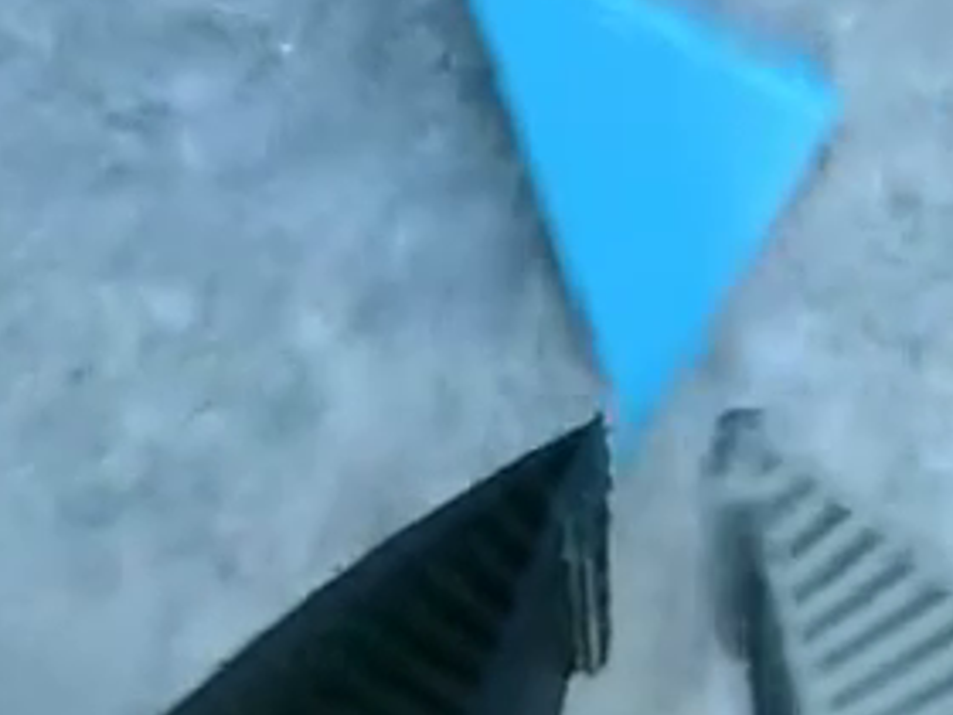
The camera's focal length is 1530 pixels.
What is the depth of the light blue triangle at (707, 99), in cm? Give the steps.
Physical size ≈ 2.4 cm
Edges: (526, 160), (810, 65)
Size in the image = √((810 − 526)² + (160 − 65)²) = 299 px
Distance = focal length × physical size / size in the image = 1530 × 2.4 / 299 = 12.3 cm
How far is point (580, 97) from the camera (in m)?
0.120
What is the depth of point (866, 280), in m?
0.131
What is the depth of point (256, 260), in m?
0.132
